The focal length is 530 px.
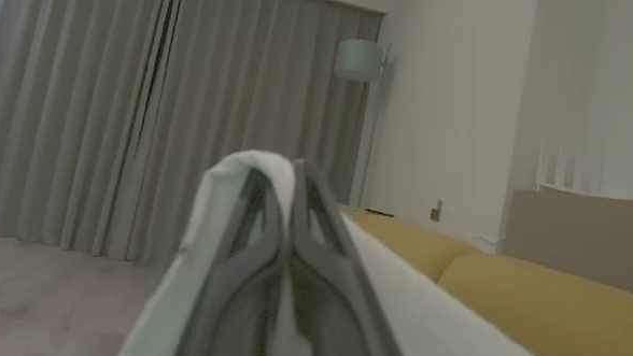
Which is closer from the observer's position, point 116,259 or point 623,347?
point 623,347

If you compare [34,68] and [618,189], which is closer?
[618,189]

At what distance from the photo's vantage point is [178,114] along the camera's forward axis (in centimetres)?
340.3

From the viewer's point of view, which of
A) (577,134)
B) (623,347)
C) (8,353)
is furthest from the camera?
(577,134)

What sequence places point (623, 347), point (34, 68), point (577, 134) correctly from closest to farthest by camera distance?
1. point (623, 347)
2. point (577, 134)
3. point (34, 68)

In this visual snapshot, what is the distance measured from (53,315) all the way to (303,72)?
2172mm

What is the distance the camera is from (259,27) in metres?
3.496

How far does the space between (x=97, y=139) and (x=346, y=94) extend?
5.520 ft

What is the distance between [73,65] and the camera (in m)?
3.247

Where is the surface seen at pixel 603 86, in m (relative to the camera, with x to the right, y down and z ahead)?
(0.997, -0.321, 1.864)

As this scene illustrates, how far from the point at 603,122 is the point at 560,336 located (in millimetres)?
1051

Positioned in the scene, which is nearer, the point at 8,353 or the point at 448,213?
the point at 8,353

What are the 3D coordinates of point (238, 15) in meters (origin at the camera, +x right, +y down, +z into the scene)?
(-0.525, -1.099, 3.464)

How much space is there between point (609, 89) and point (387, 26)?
1.957m

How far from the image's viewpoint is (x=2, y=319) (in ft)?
6.425

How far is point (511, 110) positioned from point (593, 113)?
288mm

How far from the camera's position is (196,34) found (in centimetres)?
341.0

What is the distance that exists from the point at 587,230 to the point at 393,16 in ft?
7.651

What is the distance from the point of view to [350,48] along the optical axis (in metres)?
3.094

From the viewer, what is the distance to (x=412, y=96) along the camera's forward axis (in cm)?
286.1

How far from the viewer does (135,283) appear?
2875 millimetres

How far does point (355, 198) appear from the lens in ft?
11.288

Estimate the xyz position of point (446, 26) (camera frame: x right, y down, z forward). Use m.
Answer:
(0.643, -0.756, 2.607)
